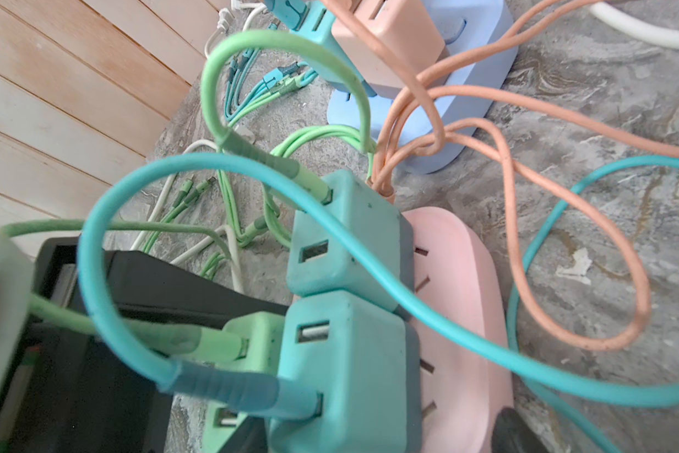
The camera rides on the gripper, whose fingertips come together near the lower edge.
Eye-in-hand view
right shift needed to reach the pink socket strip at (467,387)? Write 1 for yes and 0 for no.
1
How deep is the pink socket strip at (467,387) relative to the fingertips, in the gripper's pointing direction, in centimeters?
2.0 cm along the approach axis.
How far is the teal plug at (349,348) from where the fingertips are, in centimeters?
It's 1.9 cm.
